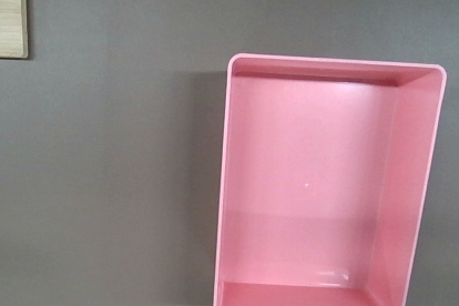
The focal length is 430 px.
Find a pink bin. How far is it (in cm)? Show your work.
Position in the image: (329, 140)
Edges: (220, 185), (424, 198)
Apparent size = √((424 - 220)² + (198 - 185)²) = 204 px
Actual size ≈ 25.6 cm
Depth = focal length · actual size / apparent size = 430 · 25.6 / 204 = 54.0 cm
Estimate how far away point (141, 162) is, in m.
0.59
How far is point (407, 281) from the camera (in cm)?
52.8
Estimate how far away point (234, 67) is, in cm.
51.4
